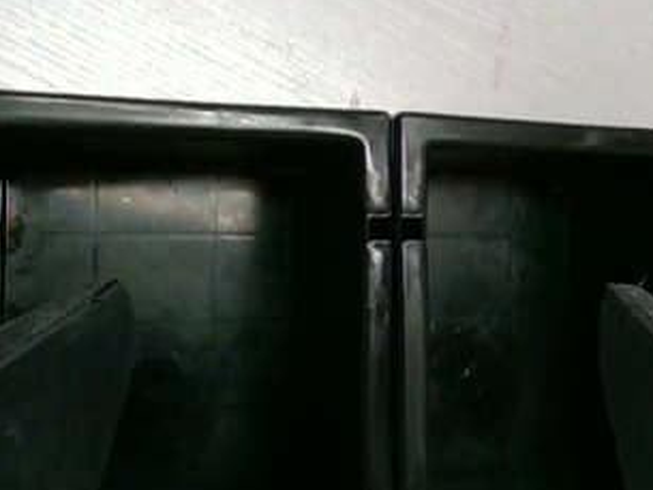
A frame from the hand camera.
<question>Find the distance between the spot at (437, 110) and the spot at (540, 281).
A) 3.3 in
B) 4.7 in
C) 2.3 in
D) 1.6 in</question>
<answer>A)</answer>
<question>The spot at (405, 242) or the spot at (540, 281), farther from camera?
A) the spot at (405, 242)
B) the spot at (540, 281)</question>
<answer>B)</answer>
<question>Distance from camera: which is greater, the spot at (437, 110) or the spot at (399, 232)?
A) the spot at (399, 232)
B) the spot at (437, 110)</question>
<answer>B)</answer>
